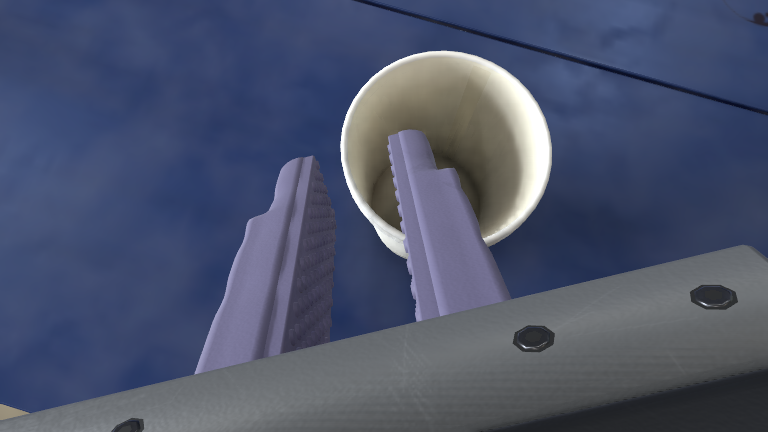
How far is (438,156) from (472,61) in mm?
79

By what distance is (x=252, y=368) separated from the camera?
0.251ft

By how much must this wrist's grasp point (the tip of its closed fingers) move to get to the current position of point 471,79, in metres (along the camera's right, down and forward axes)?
(0.042, -0.042, 0.046)

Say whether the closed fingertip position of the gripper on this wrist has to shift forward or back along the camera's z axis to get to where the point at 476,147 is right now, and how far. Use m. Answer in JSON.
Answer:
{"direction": "forward", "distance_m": 0.085}

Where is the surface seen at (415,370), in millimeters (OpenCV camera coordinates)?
(4, 18, 68)

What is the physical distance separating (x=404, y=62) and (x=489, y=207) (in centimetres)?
8.6

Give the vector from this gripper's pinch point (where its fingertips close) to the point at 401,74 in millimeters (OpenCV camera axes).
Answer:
(14, -43, 40)

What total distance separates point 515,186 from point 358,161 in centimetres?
6.5

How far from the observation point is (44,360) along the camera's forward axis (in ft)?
0.922

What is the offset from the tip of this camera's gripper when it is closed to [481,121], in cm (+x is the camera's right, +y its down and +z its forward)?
(4.9, -2.9, 6.7)

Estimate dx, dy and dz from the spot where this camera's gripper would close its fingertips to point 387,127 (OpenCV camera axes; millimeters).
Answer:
(9, -27, 71)

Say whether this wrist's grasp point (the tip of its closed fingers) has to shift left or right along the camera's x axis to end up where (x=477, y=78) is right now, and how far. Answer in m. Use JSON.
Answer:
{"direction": "right", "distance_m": 0.044}

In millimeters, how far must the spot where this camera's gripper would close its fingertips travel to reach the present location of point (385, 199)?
104

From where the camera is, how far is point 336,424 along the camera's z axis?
2.52 inches

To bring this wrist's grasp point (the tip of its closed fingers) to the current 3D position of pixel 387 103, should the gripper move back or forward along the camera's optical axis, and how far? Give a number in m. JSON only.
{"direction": "forward", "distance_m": 0.053}

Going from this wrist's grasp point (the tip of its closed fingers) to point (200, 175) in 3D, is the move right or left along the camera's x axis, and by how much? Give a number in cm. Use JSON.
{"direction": "left", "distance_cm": 8.8}

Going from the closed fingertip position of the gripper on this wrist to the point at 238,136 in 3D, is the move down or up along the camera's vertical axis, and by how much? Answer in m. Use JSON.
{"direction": "up", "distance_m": 0.031}

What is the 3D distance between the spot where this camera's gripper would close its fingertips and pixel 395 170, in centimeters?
3.4

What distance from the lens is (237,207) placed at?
30.2 centimetres

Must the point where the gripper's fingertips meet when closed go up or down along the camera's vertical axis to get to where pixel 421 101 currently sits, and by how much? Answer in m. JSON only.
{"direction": "up", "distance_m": 0.037}
